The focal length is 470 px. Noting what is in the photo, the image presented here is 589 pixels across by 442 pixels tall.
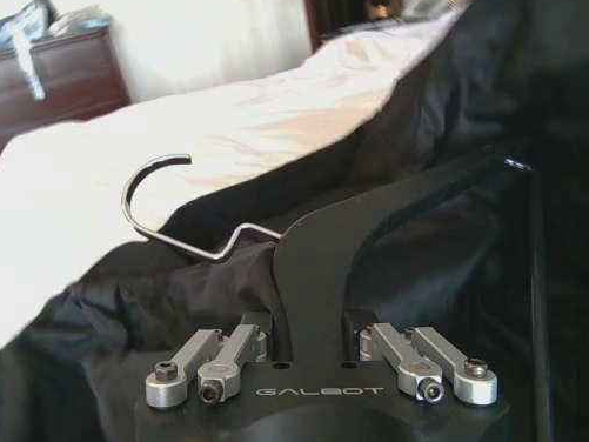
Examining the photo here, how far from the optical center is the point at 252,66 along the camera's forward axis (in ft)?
12.085

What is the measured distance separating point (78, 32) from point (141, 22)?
2.206 ft

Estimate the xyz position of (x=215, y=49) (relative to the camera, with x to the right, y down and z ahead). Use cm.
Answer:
(-60.3, -131.0, 350.9)

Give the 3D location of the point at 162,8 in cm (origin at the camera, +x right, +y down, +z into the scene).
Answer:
(-93.8, -151.3, 324.2)

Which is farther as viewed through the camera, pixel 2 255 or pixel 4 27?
pixel 4 27

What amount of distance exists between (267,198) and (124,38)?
3.143 meters

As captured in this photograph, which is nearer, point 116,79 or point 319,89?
point 319,89

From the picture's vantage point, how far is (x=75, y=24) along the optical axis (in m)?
2.628

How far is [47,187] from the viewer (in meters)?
0.903

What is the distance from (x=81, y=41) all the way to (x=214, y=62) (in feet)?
3.604

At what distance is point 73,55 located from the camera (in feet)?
8.691

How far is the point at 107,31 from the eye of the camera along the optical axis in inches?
106.18

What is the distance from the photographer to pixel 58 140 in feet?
4.195

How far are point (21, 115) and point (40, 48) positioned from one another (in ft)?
1.309

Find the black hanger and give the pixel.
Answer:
[396,211]

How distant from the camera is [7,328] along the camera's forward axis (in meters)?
0.480

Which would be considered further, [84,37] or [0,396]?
[84,37]

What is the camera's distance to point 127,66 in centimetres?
325.6
